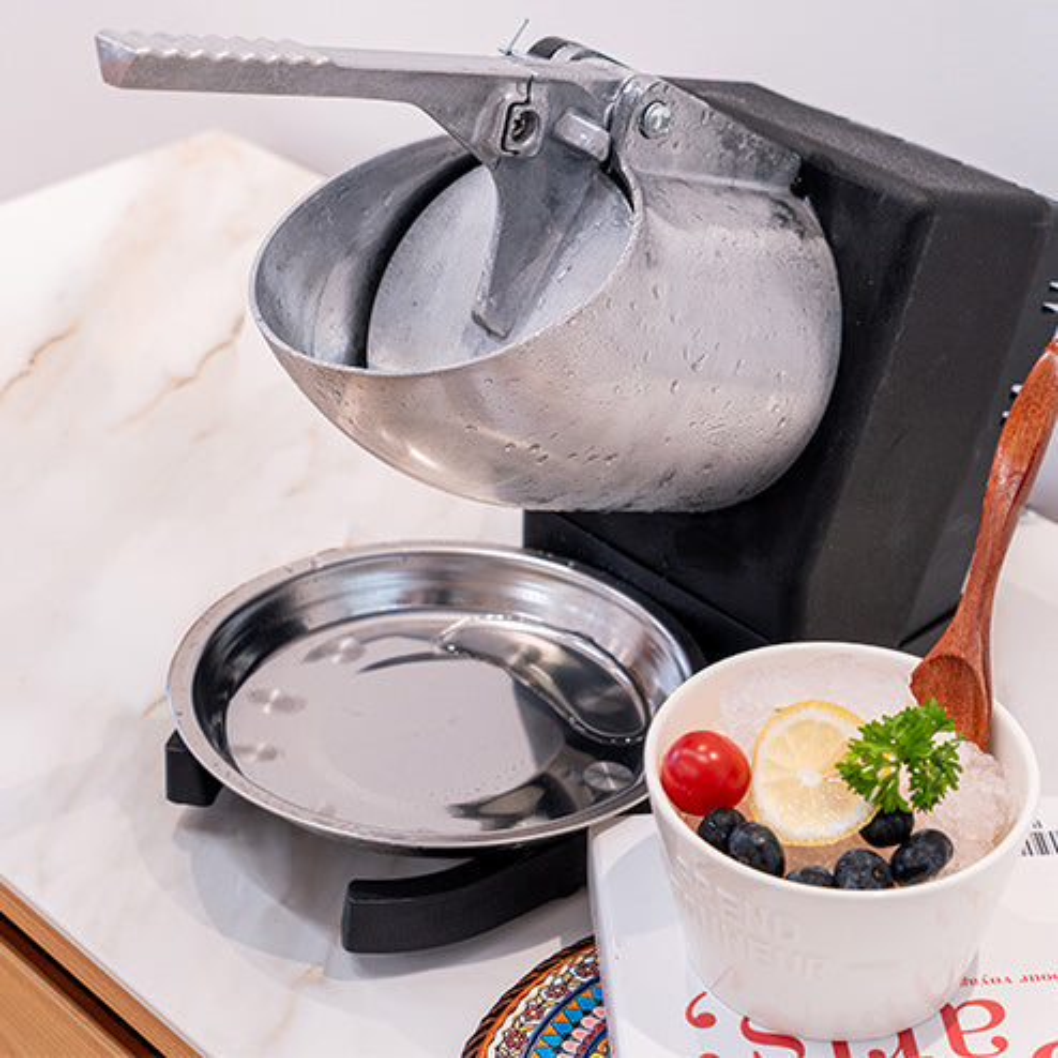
depth from camera for the machine handle lever
Round it.

The machine handle lever sits about 76cm away.

Would you say the white ceramic bowl sits under 33cm away from the camera?

No.

So how far away from us is the lemon slice in this picture? Round it.

It's about 78cm away.

